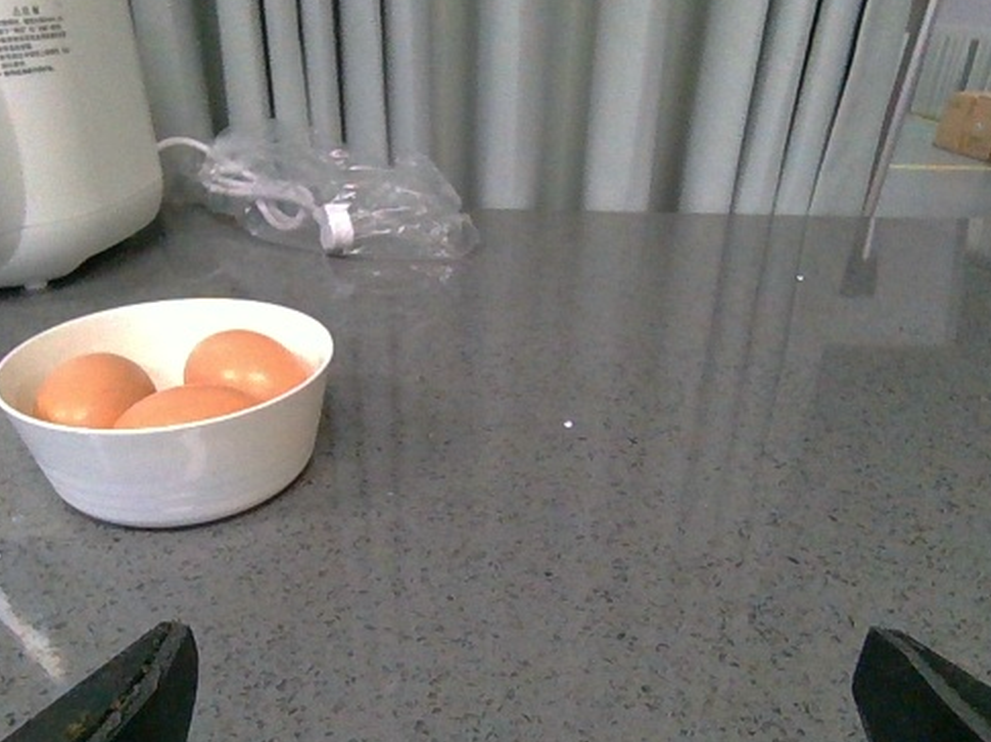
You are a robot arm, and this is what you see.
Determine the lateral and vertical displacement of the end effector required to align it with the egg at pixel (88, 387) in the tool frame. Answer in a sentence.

The in-plane displacement from the gripper axis to the egg at pixel (88, 387) amounts to 13.5 cm left and 5.0 cm down.

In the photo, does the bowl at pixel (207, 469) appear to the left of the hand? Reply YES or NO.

YES

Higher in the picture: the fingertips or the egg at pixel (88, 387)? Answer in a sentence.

In the picture, the egg at pixel (88, 387) appears higher than the fingertips.

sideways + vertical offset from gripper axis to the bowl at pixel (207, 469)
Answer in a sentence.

The sideways and vertical offset from the gripper's axis to the bowl at pixel (207, 469) is 8.6 cm left and 6.3 cm down.

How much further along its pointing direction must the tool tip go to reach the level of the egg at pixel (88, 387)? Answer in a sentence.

The along-axis distance from the fingertips to the egg at pixel (88, 387) works out to 18.7 cm.

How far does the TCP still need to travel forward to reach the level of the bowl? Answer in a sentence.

The forward offset of the bowl from the gripper's fingertips along the tool axis is 15.2 cm.

